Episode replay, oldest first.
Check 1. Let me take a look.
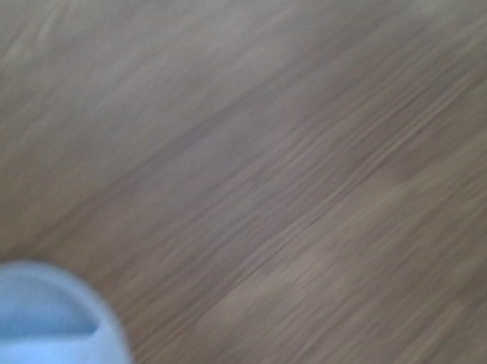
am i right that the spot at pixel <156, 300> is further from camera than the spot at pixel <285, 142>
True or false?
False
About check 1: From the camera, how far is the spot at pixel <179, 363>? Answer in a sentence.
The estimated depth of the spot at pixel <179, 363> from the camera is 34.4 cm.
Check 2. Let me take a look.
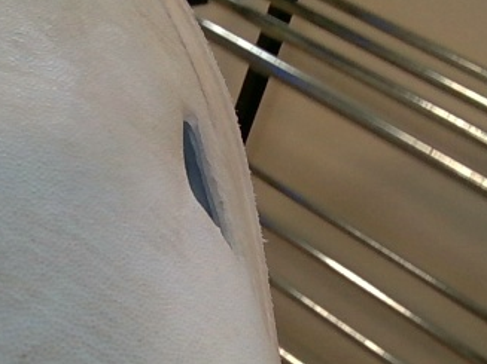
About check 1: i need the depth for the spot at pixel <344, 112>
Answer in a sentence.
Looking through the camera, the spot at pixel <344, 112> is about 45.8 cm away.
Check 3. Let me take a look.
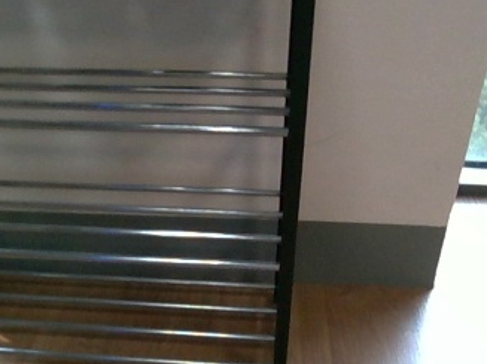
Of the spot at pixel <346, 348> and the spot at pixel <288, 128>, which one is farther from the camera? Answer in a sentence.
Of the pair the spot at pixel <288, 128> and the spot at pixel <346, 348>, the one farther out is the spot at pixel <346, 348>.
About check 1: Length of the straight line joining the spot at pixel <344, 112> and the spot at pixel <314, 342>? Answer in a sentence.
A straight line from the spot at pixel <344, 112> to the spot at pixel <314, 342> would be 17.9 cm long.
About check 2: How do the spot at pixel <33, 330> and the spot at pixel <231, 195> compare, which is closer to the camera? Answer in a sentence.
Of the spot at pixel <33, 330> and the spot at pixel <231, 195>, the camera is closer to the spot at pixel <33, 330>.
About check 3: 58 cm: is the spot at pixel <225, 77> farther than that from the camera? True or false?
True
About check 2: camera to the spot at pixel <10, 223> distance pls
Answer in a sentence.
The spot at pixel <10, 223> sits 6.3 cm from the camera.
